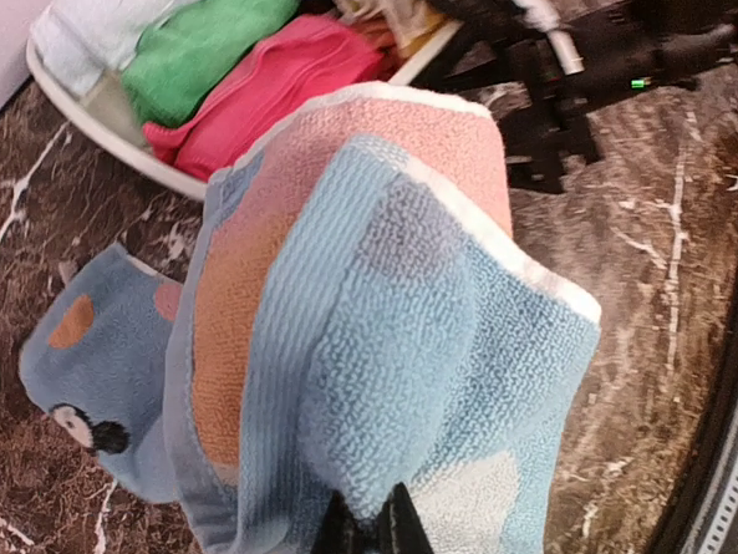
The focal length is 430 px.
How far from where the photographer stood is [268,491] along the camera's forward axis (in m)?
0.077

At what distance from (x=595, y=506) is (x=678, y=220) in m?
0.282

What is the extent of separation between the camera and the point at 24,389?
0.233 meters

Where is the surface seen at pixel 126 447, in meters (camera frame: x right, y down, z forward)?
(-0.156, 0.110, 0.230)

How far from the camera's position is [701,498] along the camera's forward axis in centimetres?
28.7

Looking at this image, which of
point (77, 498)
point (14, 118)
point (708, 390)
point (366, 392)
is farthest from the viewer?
point (708, 390)

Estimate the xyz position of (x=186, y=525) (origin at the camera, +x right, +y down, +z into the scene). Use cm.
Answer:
(-12.1, 16.6, 23.3)

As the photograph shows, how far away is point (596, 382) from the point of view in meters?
0.298

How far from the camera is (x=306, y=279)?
7.4 cm

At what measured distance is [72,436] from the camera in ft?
0.766

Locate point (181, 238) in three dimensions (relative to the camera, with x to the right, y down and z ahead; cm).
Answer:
(-13.1, -2.7, 27.8)

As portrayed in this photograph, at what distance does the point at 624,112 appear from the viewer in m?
0.371

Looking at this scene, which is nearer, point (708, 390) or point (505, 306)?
point (505, 306)

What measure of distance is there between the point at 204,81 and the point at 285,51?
0.180 ft

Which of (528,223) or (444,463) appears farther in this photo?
(528,223)

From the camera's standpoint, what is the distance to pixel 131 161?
0.206 m

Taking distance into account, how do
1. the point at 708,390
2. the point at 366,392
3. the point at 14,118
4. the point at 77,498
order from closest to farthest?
1. the point at 366,392
2. the point at 77,498
3. the point at 14,118
4. the point at 708,390

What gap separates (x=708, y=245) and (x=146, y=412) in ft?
1.723

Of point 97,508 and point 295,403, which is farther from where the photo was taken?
point 97,508

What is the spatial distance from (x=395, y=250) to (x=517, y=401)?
1.63 inches

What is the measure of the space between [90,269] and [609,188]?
432 millimetres

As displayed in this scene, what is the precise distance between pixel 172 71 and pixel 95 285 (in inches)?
6.05

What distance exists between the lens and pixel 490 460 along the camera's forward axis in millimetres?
86
